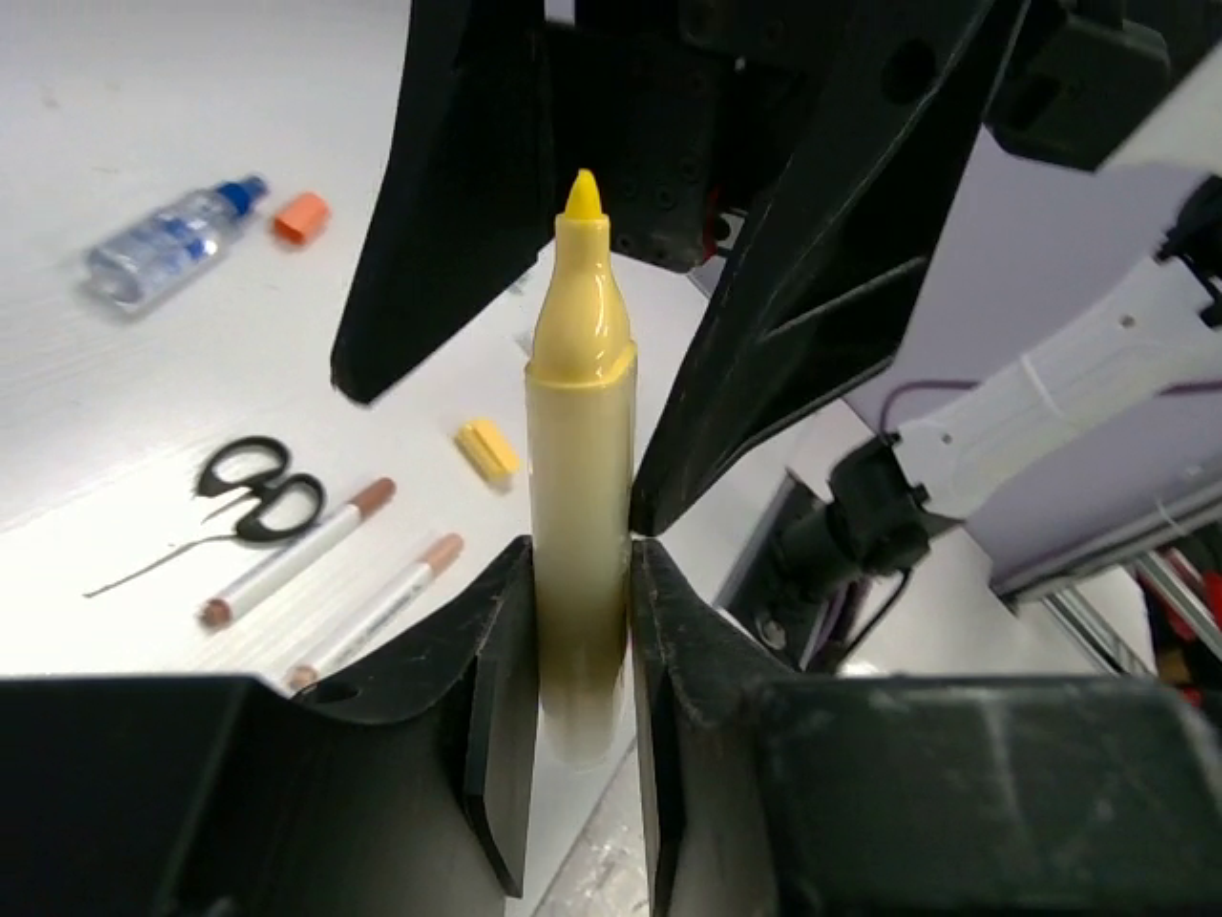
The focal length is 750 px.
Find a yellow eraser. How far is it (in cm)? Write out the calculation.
Pixel: (485, 447)
Edges: (468, 424), (509, 477)
Size in pixels = sqrt((509 - 468)^2 + (477 - 424)^2) = 67 px
Actual size ≈ 4.3 cm
Depth = focal length * actual size / size in pixels = 750 * 4.3 / 67 = 48.1 cm
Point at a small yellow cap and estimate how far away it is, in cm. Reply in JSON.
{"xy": [583, 205], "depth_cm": 9.8}
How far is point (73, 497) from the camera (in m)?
0.329
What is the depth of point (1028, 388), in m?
0.450
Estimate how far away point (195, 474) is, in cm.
36.6
